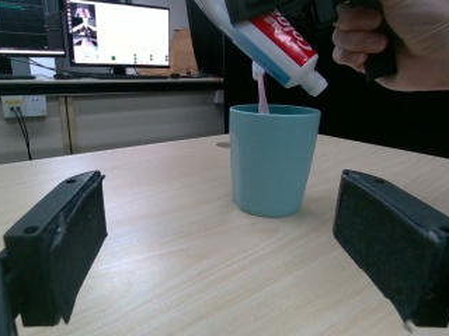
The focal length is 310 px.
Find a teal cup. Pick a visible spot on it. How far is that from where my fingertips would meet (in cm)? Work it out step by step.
Where the fingertips would meet: pixel (215, 188), depth ≈ 11.4 cm
Teal cup: pixel (275, 136), depth ≈ 26.5 cm
Ahead = object depth - fingertip depth = 26.5 - 11.4 = 15.1 cm
Right of the fingertips ≈ 6.5 cm
Down from the fingertips ≈ -3.5 cm
Distance = √(ahead² + right² + down²) = √(15.1² + 6.5² + (-3.5)²) = 16.8 cm
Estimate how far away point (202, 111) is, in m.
1.877
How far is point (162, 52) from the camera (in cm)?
187.4
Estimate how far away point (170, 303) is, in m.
0.187
